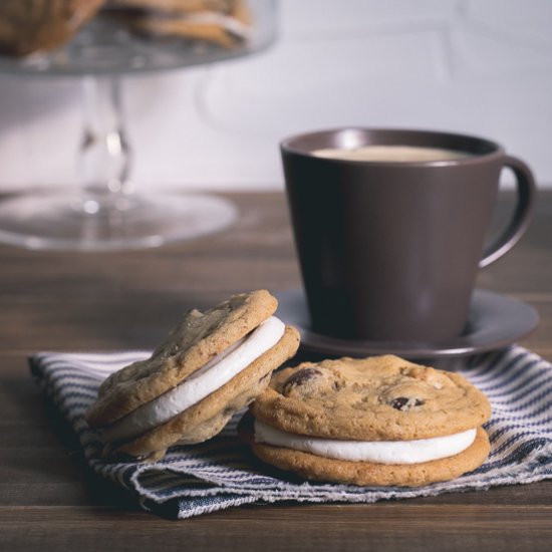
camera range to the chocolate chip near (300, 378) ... 54.5cm
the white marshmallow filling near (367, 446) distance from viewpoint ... 51.4cm
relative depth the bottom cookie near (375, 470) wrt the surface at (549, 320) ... -23.1cm
